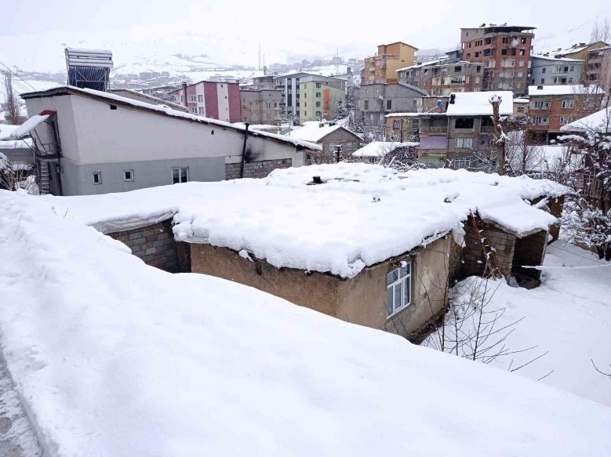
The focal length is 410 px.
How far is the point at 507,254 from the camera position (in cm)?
1109

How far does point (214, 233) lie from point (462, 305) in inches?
239

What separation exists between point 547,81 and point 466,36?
12.7 m

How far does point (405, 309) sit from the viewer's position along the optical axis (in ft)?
28.0

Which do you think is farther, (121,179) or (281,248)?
(121,179)

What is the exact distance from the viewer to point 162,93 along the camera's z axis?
218 ft

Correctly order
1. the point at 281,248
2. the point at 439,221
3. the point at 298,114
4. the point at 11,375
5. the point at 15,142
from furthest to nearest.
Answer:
the point at 298,114 → the point at 15,142 → the point at 439,221 → the point at 281,248 → the point at 11,375

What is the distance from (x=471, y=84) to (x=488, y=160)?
83.8 feet

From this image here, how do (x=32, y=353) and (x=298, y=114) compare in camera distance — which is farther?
(x=298, y=114)

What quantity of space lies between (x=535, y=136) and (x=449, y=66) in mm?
14785

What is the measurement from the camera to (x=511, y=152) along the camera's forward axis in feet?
102

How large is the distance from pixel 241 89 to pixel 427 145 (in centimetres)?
3795

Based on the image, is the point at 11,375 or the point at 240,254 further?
the point at 240,254

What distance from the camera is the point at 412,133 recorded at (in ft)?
143

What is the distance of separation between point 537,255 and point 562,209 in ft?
17.6

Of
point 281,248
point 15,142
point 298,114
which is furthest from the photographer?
point 298,114

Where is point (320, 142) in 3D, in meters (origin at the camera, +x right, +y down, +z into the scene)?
(1.51, -8.79, 41.49)

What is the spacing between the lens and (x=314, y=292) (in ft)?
22.5

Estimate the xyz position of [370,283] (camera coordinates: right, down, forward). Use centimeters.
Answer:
(117, 99, 734)

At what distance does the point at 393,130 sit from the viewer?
44.5 m

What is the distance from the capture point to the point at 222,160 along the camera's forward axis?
1609 cm

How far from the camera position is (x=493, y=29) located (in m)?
55.2

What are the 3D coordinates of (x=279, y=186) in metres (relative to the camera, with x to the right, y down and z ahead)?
(-0.80, -1.30, 12.47)
